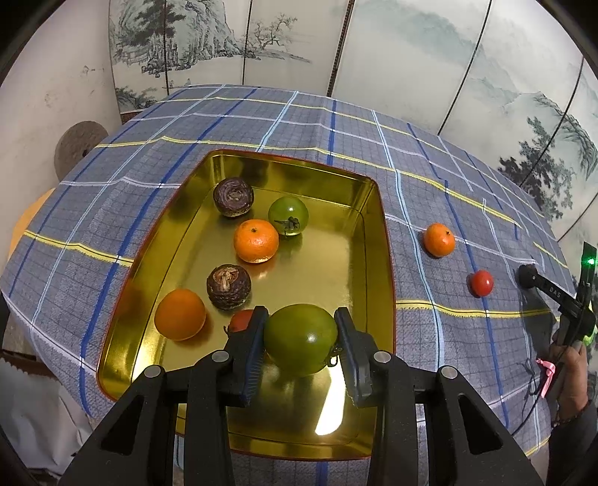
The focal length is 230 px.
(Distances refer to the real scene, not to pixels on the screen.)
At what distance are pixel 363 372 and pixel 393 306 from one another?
7.9 cm

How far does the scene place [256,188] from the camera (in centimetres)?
24.6

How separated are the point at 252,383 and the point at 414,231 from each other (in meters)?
0.25

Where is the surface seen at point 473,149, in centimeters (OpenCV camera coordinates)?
(77.0, -46.0, 72.2)

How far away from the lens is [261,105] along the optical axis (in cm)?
40.8

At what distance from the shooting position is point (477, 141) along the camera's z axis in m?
0.69

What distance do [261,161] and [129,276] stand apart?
0.16m

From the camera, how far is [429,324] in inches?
7.01

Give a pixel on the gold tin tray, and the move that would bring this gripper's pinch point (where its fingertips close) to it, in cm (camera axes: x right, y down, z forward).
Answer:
[385, 239], offset (6.9, -4.5, 4.5)

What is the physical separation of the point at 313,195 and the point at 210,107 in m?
0.34

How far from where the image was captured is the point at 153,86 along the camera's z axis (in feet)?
2.94

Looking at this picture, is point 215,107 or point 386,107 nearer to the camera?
point 215,107

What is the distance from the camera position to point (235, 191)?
8.16 inches

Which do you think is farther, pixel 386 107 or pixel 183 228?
pixel 386 107

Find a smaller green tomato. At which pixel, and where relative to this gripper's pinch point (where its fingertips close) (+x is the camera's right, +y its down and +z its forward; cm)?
(289, 216), offset (-0.9, -6.6, 6.4)

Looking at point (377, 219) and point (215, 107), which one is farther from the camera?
point (215, 107)

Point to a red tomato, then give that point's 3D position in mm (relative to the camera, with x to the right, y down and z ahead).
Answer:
[241, 320], at (-37, 43, 139)

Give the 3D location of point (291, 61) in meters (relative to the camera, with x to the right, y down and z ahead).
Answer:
(-0.034, -0.803, 0.717)

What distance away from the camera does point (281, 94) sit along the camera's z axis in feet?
1.54

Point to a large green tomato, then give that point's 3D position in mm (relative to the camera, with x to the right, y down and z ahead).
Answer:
(301,338), at (0, 35, 90)

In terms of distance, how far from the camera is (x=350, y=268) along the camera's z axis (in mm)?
211
